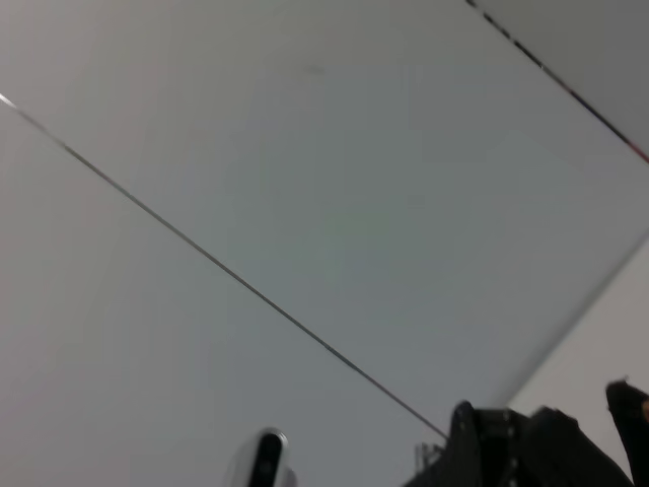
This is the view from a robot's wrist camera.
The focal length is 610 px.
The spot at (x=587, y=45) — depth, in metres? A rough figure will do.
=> About 0.64 metres.
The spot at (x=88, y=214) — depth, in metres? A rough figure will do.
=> About 0.64 metres.
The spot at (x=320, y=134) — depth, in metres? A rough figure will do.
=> About 0.66 metres.
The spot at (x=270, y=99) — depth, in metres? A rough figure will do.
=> About 0.65 metres.
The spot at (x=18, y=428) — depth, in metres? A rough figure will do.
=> About 0.66 metres.
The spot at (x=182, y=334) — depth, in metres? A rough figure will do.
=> About 0.67 metres.
